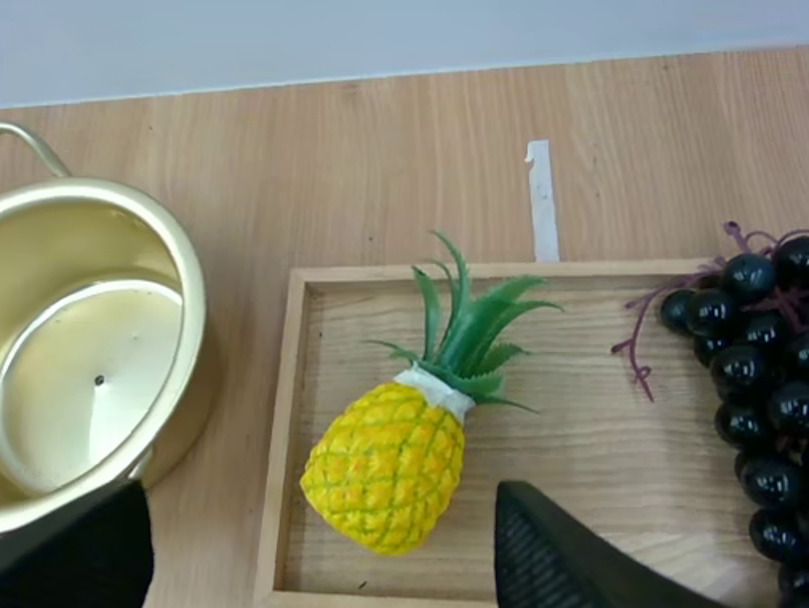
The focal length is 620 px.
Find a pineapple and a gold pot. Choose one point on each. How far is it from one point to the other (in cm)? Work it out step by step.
Pineapple: pixel (381, 476), depth ≈ 22.6 cm
Gold pot: pixel (43, 373), depth ≈ 33.2 cm
Offset in the image plane ≈ 18.7 cm
Depth offset = 33.2 − 22.6 = 10.6 cm
Distance = √(offset in the image plane² + depth offset²) = √(18.7² + 10.6²) = 21.5 cm
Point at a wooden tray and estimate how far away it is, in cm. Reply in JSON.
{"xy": [640, 468], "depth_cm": 27.0}
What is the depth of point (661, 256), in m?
0.315
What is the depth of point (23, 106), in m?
0.421
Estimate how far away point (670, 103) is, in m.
0.350
